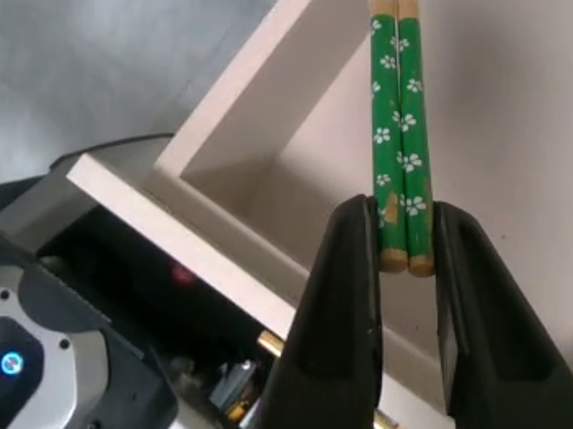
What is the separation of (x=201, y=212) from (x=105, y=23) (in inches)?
30.13

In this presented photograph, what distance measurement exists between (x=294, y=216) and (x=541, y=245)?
8.76 inches

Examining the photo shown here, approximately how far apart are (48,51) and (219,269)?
0.854 meters

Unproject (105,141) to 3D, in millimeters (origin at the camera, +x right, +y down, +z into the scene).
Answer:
(-304, -125, 970)

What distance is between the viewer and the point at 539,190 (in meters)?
0.459

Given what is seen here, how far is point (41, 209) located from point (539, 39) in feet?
1.943

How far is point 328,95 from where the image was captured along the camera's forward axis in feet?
1.613

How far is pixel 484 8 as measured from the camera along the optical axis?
489 millimetres

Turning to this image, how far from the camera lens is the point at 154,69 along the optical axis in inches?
37.67

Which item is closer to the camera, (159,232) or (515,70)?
(159,232)

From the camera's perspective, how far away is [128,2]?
38.75 inches

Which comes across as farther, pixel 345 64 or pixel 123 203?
pixel 345 64

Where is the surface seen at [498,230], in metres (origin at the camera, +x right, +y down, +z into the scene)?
(0.190, 0.014, 0.457)

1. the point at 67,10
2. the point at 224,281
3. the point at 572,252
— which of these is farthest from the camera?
the point at 67,10

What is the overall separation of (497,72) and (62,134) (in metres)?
0.769

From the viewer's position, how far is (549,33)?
47.9 cm

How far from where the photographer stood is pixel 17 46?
102.0 centimetres

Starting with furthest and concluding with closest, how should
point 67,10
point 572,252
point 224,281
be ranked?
point 67,10 → point 572,252 → point 224,281

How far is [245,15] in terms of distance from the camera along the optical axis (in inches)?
37.12

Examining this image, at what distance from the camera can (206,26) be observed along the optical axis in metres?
0.951

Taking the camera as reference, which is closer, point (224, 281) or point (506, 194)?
point (224, 281)

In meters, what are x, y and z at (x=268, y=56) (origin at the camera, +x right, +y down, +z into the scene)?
(-0.010, -0.103, 0.355)

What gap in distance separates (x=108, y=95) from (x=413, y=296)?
72.2 centimetres
